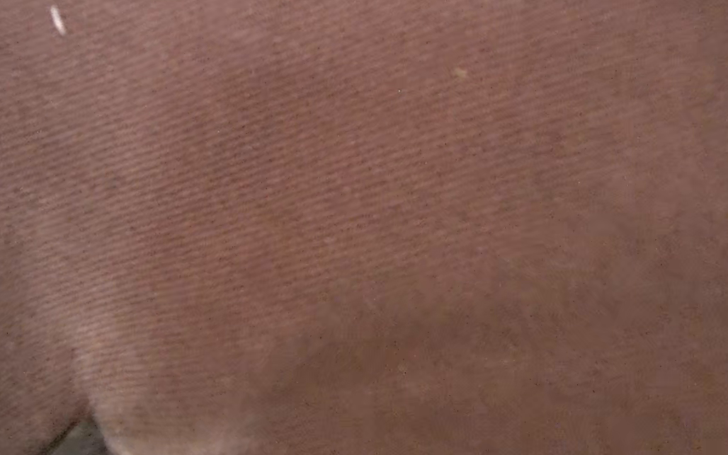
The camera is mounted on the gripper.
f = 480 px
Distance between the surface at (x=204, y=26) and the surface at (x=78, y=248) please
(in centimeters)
Roughly 4.3 centimeters in a straight line.

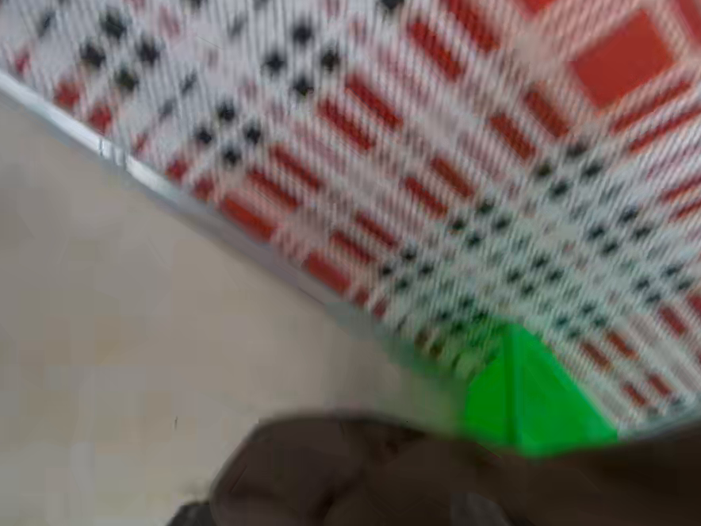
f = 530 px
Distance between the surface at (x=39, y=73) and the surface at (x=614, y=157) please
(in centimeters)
Roughly 52.8 centimeters in a straight line.

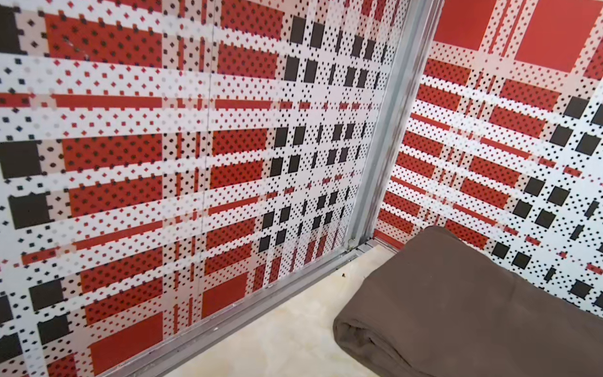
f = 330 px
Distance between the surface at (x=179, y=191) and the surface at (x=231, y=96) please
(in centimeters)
Roughly 9.5 centimeters in a straight line.

